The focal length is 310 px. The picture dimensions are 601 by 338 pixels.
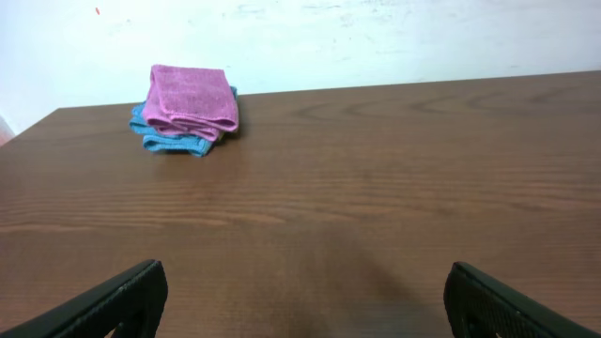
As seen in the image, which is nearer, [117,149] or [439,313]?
[439,313]

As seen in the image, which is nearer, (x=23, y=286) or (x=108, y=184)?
(x=23, y=286)

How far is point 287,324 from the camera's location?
24.2cm

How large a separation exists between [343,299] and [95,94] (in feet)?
2.282

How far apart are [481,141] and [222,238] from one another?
365 mm

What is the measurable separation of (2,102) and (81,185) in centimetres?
48.7

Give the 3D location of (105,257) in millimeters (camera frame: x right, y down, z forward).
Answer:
(-204, 91, 312)

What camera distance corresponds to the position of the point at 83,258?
31.4cm

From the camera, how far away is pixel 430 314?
238 millimetres

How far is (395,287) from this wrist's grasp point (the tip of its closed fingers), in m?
0.194

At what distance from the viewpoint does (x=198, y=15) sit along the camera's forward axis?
22.39 inches

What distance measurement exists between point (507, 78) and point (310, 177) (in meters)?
0.468

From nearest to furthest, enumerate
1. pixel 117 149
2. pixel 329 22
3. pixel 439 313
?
1. pixel 439 313
2. pixel 117 149
3. pixel 329 22

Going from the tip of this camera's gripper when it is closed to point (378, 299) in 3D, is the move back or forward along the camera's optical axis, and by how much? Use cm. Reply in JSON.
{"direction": "forward", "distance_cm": 15.6}

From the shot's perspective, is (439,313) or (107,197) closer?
(439,313)

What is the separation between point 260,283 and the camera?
0.273m

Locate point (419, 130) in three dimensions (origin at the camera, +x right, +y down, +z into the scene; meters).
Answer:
(0.175, -0.060, 0.458)

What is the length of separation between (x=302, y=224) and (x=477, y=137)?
287 mm

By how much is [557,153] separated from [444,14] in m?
0.313

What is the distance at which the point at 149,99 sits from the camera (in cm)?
41.7

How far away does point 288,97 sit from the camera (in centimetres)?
59.8

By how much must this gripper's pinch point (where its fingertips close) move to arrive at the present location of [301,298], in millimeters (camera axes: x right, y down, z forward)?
(0, 75, 163)

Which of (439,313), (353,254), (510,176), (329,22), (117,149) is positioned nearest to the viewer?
(439,313)

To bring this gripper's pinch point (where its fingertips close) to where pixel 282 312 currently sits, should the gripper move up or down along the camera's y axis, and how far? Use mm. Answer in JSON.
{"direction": "down", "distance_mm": 84}

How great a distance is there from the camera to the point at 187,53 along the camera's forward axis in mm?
609

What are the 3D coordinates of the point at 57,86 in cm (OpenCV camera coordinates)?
(-53.3, -18.0, 65.7)

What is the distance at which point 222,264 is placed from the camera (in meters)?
0.293
